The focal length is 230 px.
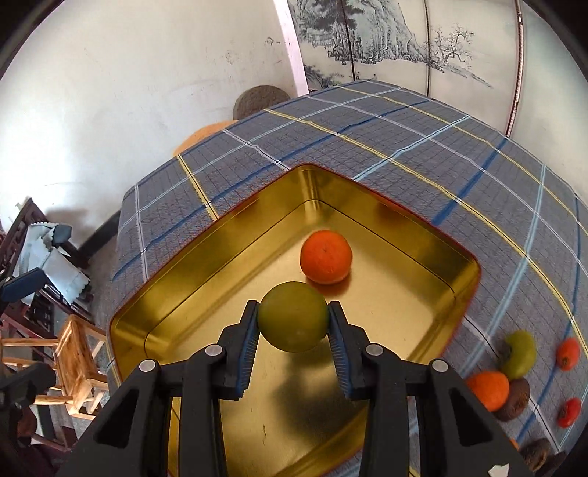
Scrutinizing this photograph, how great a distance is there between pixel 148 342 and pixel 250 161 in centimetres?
26.9

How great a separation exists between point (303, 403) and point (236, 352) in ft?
0.295

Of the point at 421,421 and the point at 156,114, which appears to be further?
the point at 156,114

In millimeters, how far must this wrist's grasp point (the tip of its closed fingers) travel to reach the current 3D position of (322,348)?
44

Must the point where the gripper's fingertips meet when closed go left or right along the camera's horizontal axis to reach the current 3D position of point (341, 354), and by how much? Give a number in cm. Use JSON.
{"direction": "right", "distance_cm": 1.8}

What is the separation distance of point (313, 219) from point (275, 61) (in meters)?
1.699

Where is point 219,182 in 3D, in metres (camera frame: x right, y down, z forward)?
(-0.104, -0.097, 0.298)

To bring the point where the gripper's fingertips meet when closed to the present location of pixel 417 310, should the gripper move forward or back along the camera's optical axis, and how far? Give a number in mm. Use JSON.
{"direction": "forward", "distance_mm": 20}

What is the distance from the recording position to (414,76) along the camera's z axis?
0.724 m

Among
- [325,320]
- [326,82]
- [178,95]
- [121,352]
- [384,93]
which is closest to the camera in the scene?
[325,320]

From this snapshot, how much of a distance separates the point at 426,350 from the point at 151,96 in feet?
5.493

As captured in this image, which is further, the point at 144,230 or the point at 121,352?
the point at 144,230

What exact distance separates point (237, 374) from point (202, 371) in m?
0.012

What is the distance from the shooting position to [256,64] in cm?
118.3

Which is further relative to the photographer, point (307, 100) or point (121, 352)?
point (307, 100)

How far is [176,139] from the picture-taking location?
1286 millimetres

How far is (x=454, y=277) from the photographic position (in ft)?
0.448

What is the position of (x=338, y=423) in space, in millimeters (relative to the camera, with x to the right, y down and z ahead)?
(30, 116, 117)

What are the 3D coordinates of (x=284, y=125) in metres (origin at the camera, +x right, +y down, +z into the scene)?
(-0.016, -0.227, 0.367)

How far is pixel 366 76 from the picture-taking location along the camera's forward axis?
3.127 feet

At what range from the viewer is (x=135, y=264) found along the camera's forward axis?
0.795ft

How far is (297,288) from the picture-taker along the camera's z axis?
0.361 feet

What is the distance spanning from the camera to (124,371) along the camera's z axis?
0.115m

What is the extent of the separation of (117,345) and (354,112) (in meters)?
0.481

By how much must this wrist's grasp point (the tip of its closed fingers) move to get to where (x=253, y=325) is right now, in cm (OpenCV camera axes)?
(-1.9, -0.2, -3.0)

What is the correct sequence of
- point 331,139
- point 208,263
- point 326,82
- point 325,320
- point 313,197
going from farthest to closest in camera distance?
1. point 326,82
2. point 331,139
3. point 313,197
4. point 208,263
5. point 325,320

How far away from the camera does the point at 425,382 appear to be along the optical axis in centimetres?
6.0
